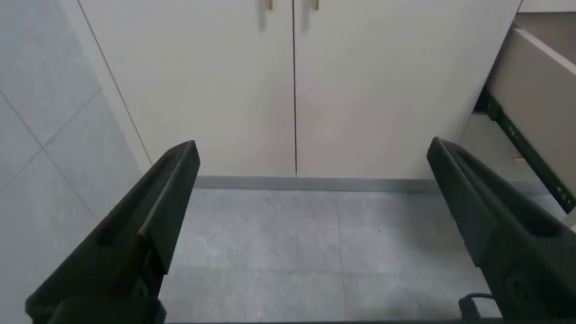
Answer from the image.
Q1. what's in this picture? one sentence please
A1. a gripper's two dark fingers are in front of a pale cupboard with two doors, with a grey tiled floor below and an open drawer off to the right.

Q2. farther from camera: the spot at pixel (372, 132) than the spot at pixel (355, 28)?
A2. yes

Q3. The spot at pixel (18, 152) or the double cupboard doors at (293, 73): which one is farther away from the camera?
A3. the double cupboard doors at (293, 73)

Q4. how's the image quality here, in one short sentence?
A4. it's a bit soft and dim, but the main things are easy to make out.

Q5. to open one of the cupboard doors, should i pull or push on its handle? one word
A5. pull

